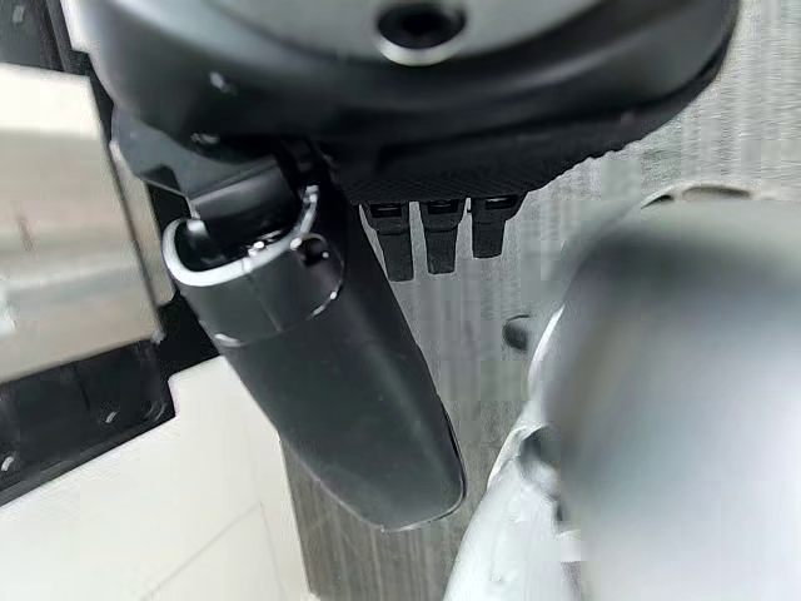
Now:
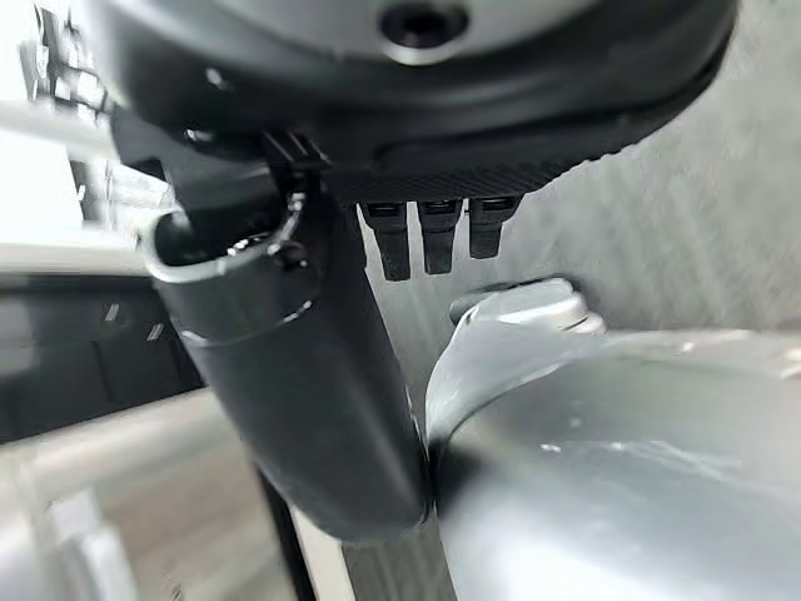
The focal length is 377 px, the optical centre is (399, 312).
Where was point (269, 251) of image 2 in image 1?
moved
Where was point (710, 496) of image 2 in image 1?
out of view
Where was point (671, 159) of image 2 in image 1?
out of view
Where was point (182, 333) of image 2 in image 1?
on the gripper
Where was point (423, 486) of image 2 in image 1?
on the gripper
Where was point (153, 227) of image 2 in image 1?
on the gripper
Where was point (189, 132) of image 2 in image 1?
on the gripper
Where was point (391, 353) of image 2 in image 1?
on the gripper
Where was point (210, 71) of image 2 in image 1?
on the gripper
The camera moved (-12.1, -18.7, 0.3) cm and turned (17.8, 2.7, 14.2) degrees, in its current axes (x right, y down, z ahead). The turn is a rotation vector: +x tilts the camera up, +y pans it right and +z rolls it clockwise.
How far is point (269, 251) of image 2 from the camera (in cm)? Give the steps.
Same point in image 1: it moved, so can't triangulate
Depth ≈ 5.7 cm
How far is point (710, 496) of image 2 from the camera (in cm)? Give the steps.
Same point in image 1: out of view, so can't triangulate
Depth ≈ 7.6 cm
